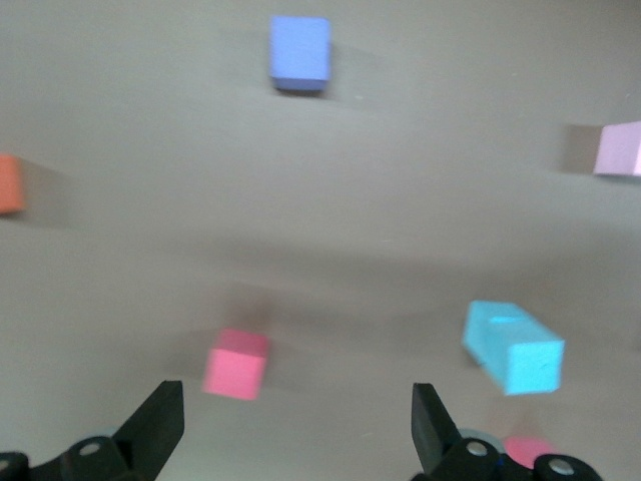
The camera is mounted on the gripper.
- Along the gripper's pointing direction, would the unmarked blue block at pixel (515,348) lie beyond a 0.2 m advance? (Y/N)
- Y
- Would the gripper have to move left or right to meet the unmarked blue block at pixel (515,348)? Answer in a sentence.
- The lateral correction needed for the unmarked blue block at pixel (515,348) is to the right.
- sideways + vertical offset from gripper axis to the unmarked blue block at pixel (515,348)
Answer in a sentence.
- In gripper coordinates, pointing the fingers straight at the unmarked blue block at pixel (515,348) calls for a shift of 0.217 m to the right and 0.071 m down.
